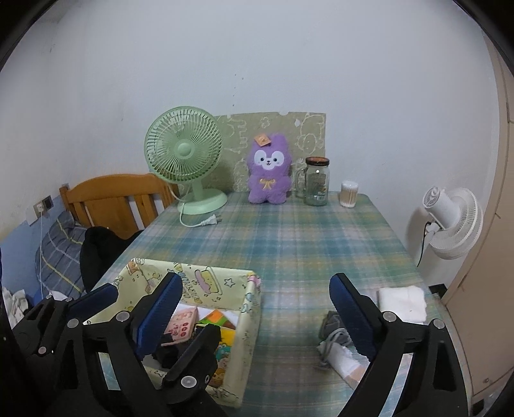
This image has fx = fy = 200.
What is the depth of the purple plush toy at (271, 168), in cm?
62.0
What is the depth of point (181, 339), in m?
0.200
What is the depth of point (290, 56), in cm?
46.7
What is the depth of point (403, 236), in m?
0.730
